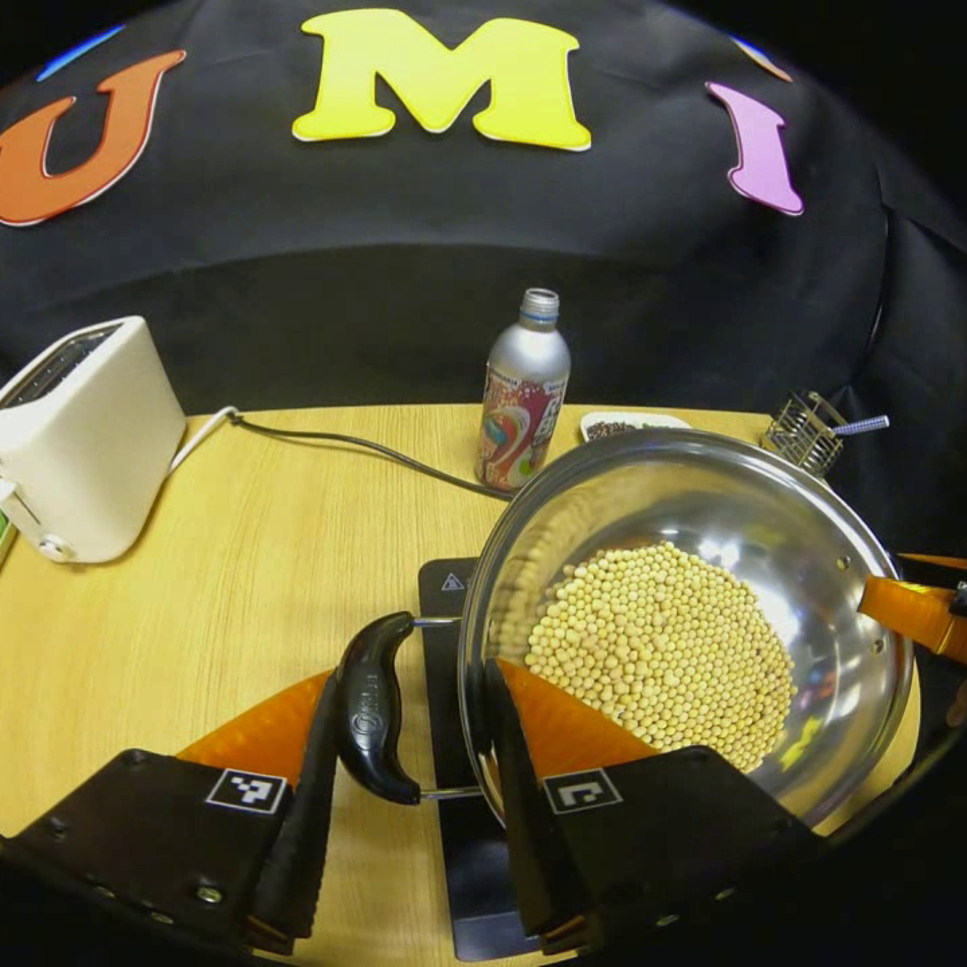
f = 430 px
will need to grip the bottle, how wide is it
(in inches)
2.3
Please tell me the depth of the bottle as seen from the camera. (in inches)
10.9
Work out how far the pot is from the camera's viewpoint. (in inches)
8.7
